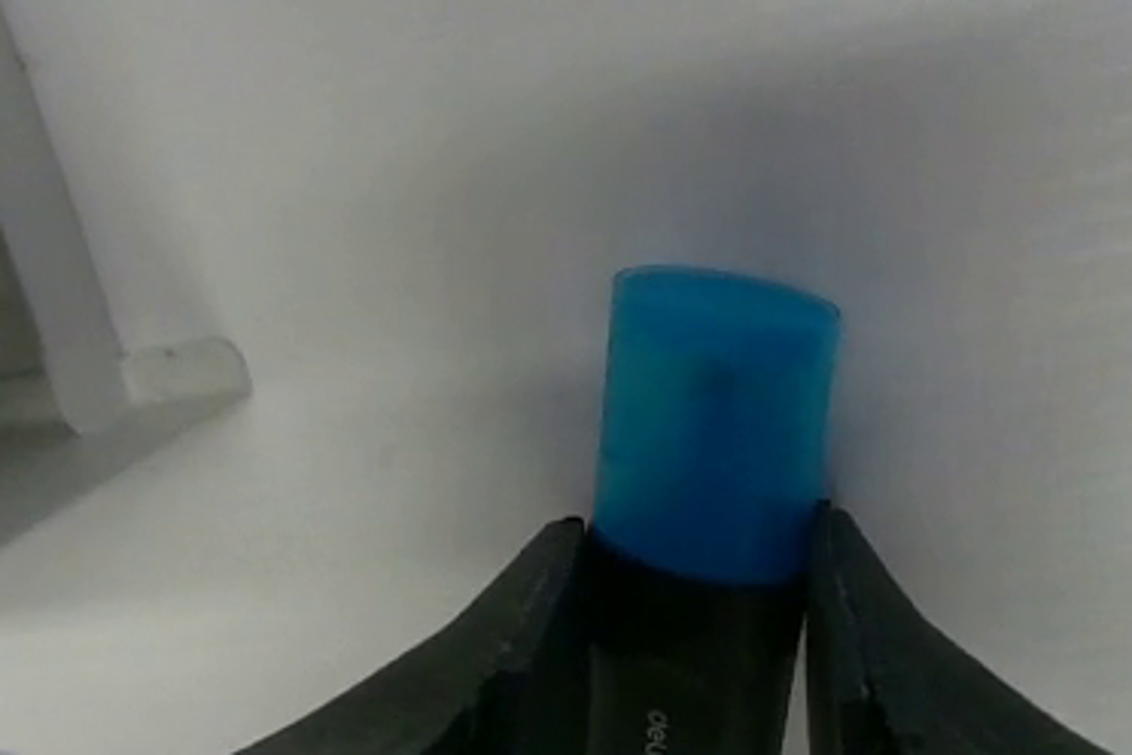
1. How much jaw opening does the small blue cap require?
2.4 cm
2. Can you tell how far the small blue cap is from the camera?
12.6 cm
